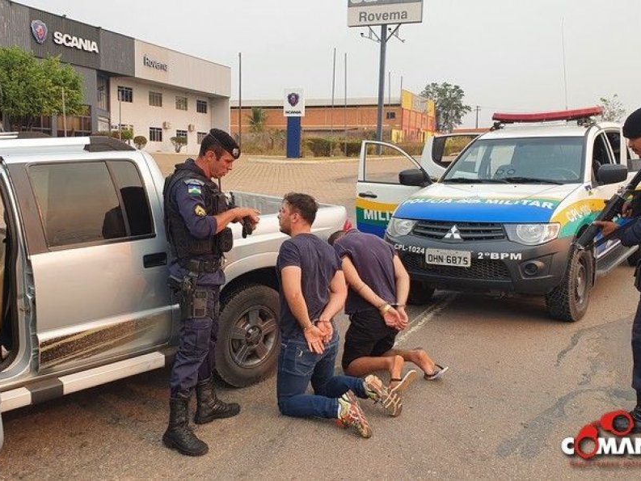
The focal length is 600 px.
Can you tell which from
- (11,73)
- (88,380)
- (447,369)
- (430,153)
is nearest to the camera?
(88,380)

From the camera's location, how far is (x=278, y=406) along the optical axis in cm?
374

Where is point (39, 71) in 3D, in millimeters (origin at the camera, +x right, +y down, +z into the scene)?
(-13272, -7972, 28241)

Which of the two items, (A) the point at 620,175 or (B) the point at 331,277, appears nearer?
(B) the point at 331,277

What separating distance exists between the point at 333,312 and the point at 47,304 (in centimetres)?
156

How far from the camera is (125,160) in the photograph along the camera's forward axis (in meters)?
3.48

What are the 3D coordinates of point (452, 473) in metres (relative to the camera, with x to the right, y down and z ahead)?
(0.67, 1.18, 3.05)

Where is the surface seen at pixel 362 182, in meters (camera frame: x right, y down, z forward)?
(0.52, -0.71, 7.34)

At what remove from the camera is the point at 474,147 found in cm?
693

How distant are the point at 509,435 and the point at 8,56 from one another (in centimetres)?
3037

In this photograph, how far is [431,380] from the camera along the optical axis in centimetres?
425

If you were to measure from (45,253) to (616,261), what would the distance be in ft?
20.2

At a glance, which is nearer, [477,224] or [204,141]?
[204,141]

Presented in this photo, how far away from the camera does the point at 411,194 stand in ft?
22.4

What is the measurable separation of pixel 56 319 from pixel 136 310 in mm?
471

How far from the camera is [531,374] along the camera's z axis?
172 inches

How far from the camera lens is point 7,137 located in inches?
135

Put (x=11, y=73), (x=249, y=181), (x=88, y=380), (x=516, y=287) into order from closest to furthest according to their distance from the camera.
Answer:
(x=88, y=380) → (x=516, y=287) → (x=249, y=181) → (x=11, y=73)

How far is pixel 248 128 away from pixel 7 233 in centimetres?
6467

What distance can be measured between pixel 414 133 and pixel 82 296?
7441 cm

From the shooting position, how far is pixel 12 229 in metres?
3.02

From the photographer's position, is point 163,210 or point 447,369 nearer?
point 163,210

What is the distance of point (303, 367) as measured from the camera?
3.52 metres
